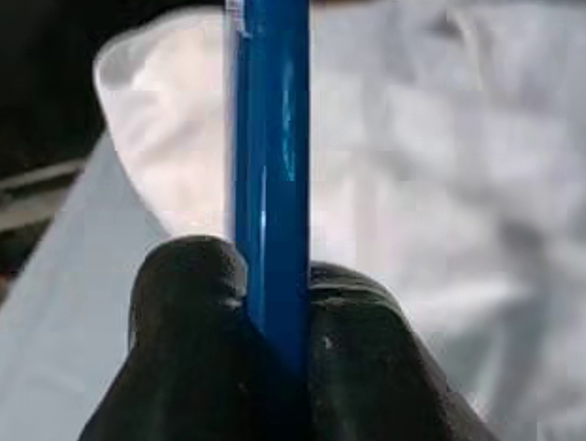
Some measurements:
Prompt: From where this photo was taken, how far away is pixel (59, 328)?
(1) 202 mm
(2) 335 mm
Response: 2

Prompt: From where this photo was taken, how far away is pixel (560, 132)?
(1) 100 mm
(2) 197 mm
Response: 2

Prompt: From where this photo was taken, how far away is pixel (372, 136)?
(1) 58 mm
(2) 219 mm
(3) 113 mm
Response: 2

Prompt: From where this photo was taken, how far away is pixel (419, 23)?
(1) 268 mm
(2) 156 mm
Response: 1

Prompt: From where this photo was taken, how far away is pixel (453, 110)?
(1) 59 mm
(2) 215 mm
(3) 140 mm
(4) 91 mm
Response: 2

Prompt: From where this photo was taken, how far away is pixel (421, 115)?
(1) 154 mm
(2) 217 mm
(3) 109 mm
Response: 2

